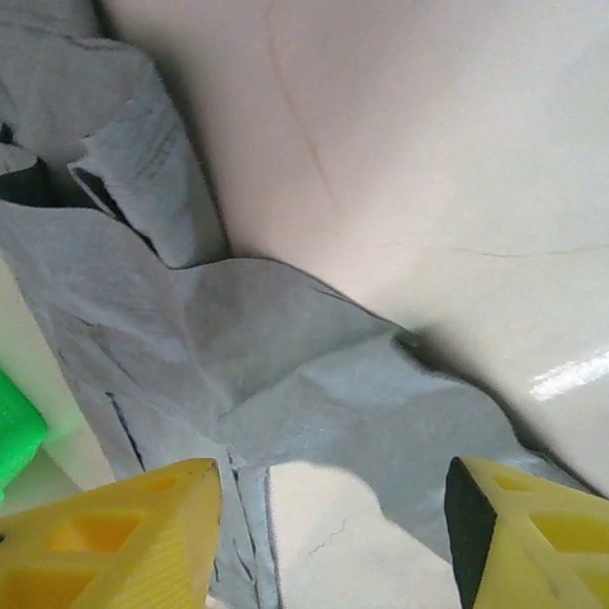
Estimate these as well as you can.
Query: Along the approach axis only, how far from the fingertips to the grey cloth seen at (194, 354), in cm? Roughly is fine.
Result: 17 cm
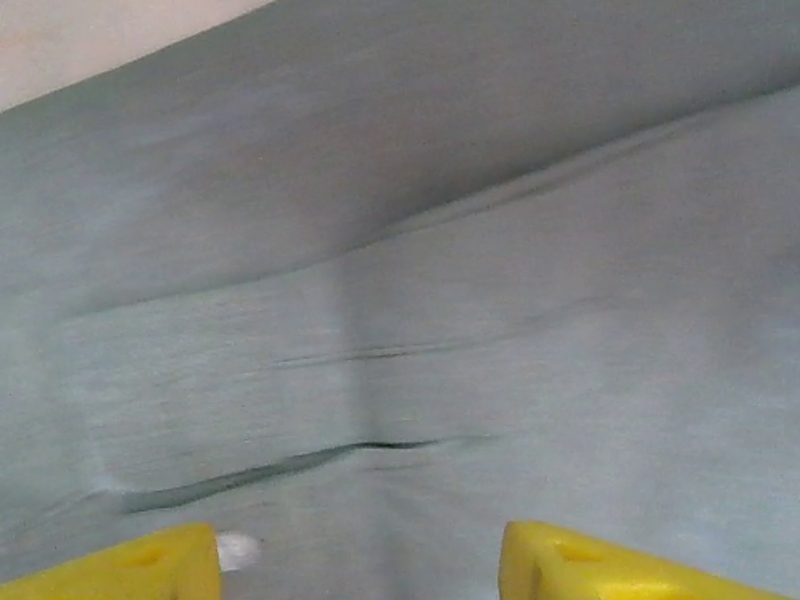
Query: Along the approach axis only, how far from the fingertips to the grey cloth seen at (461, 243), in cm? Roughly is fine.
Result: 8 cm
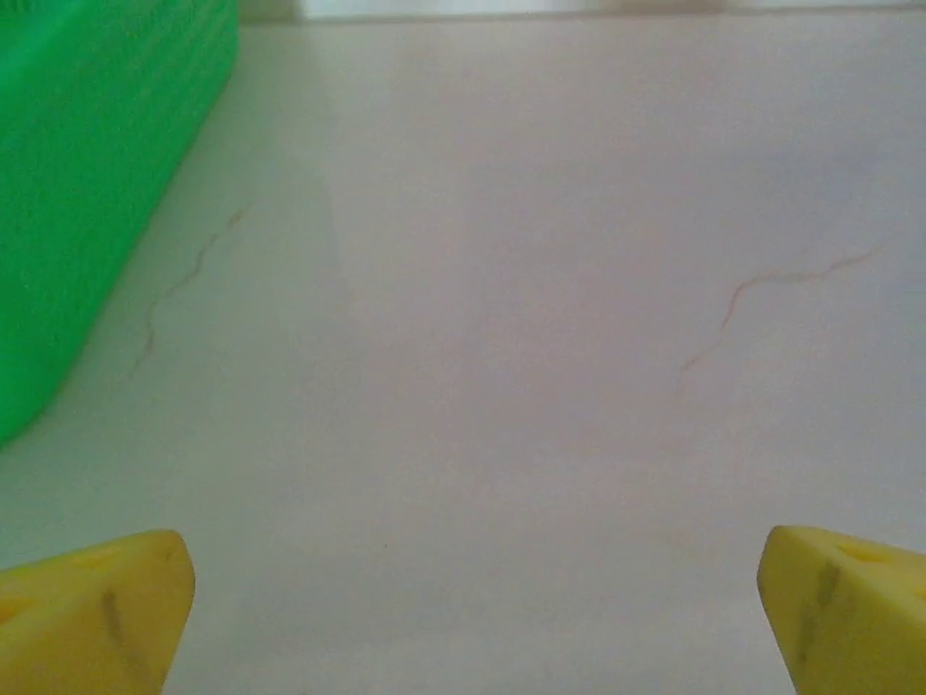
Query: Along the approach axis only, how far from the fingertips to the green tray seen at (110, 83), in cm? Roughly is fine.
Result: 13 cm
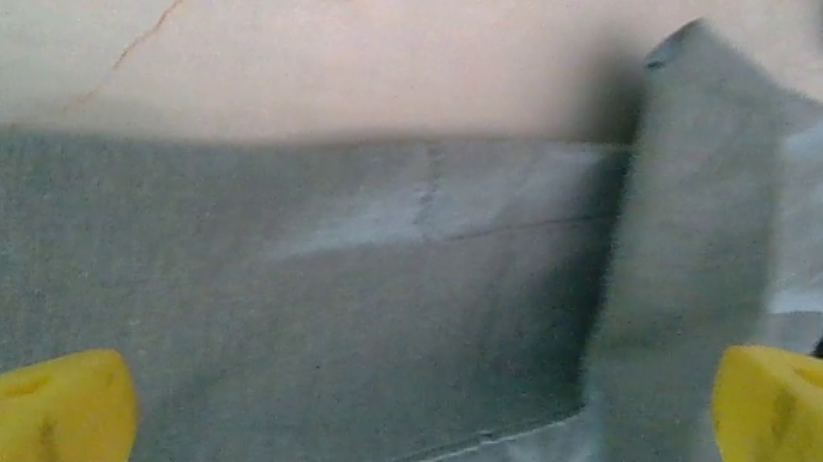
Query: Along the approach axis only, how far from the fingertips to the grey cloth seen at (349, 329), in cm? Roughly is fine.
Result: 6 cm
